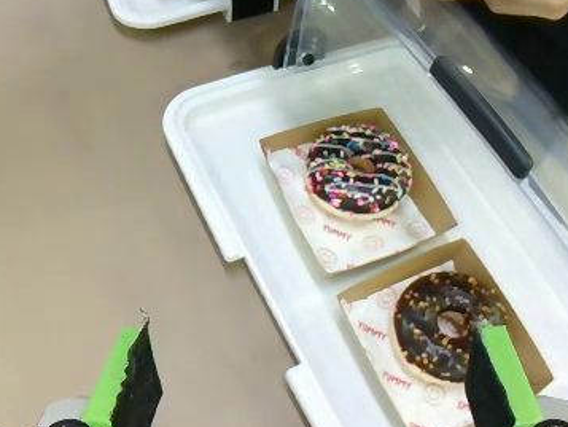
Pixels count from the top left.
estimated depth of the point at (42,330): 43.2cm
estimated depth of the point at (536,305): 47.8cm
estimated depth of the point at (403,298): 44.7cm
